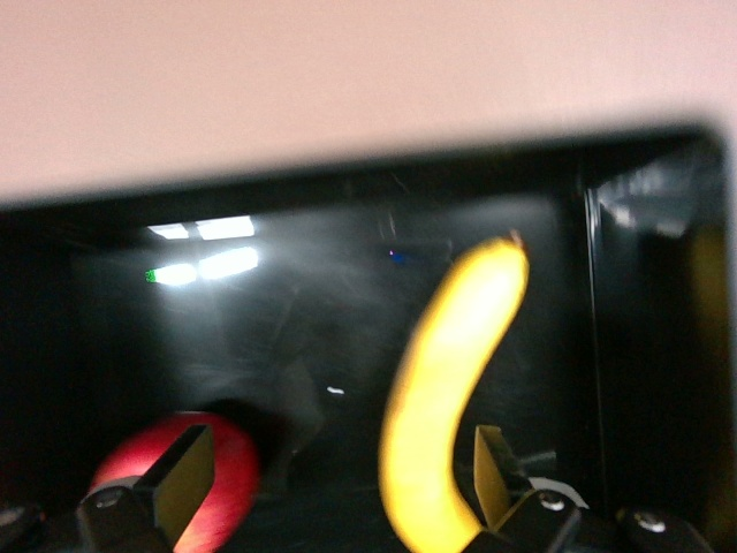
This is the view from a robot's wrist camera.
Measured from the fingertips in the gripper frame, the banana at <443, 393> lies 46mm to the right, 2mm up and 58mm forward.
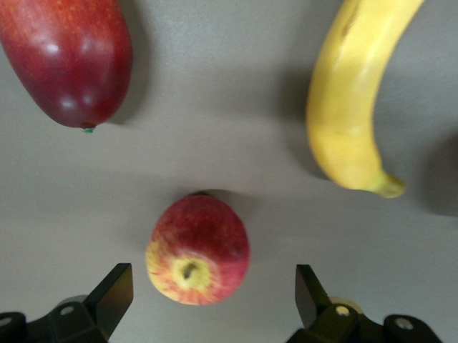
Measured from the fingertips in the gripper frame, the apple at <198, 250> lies 9mm to the left, 16mm up and 5mm forward.
